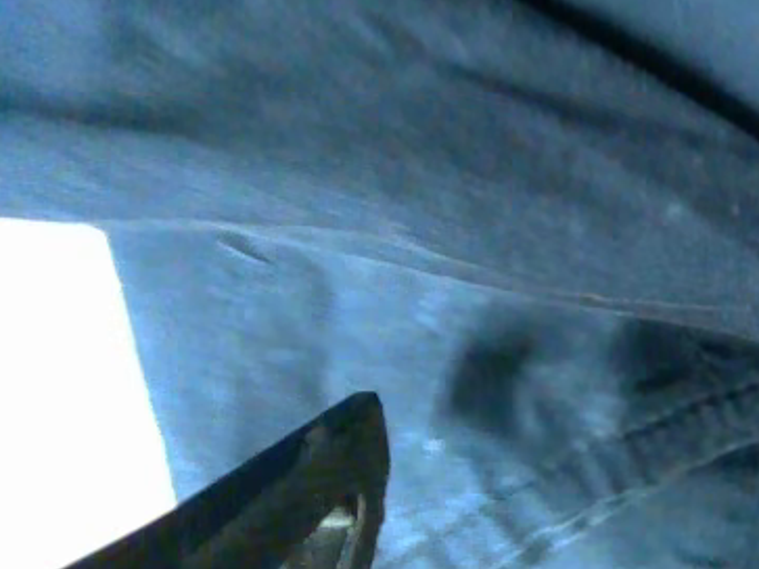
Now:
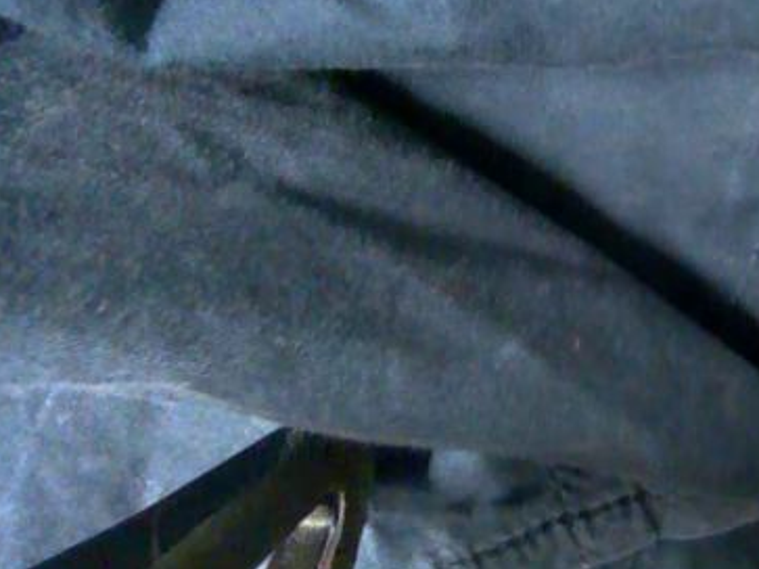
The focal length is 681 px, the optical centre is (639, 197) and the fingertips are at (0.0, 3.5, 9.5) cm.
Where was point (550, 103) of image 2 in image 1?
out of view
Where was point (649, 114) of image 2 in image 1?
out of view
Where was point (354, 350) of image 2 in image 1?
[540, 204]
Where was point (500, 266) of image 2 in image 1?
[657, 138]
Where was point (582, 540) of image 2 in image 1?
[730, 421]
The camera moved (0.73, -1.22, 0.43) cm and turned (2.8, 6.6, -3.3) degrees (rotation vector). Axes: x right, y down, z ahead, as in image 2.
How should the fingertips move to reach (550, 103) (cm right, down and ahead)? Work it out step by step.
Match in image 1: out of view, so can't triangulate
Depth ≈ 9.0 cm
Right of the camera = (x - centre x) × depth / focal length = (550 - 639) × 9.0 / 681 = -1.2 cm
Down from the camera = (y - centre y) × depth / focal length = (103 - 197) × 9.0 / 681 = -1.2 cm
From the fingertips = (right, down, depth) - fingertips = (-1.2, -1.2, 9.0) - (0.0, 3.5, 9.5) = (-1.2, -4.7, -0.5) cm
Between the fingers? no
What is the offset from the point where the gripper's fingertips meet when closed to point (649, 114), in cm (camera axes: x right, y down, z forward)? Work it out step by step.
Match in image 1: out of view, so can't triangulate
Depth ≈ 9.2 cm
Right of the camera = (x - centre x) × depth / focal length = (649 - 639) × 9.2 / 681 = 0.1 cm
Down from the camera = (y - centre y) × depth / focal length = (114 - 197) × 9.2 / 681 = -1.1 cm
From the fingertips = (right, down, depth) - fingertips = (0.1, -1.1, 9.2) - (0.0, 3.5, 9.5) = (0.1, -4.6, -0.3) cm
Between the fingers? no
